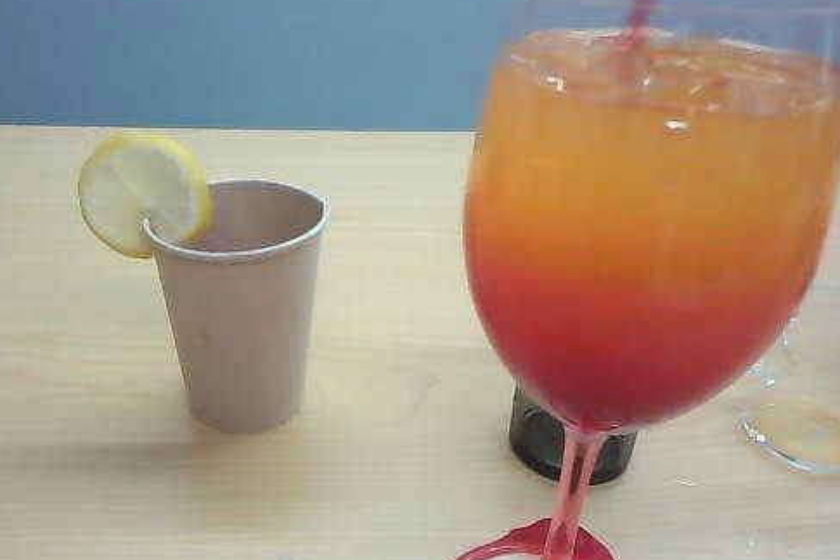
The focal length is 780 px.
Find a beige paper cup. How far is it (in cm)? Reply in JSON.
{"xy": [238, 285], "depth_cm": 29.9}
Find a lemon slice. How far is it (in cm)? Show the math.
Location: (141, 175)
Edge pixels: (82, 216), (199, 168)
Apparent size = sqrt((199 - 82)^2 + (216 - 168)^2) = 126 px
Physical size ≈ 5.3 cm
Depth = focal length * physical size / apparent size = 780 * 5.3 / 126 = 32.8 cm
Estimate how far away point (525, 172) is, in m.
0.157
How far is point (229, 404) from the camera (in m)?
0.337
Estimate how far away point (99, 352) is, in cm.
40.0
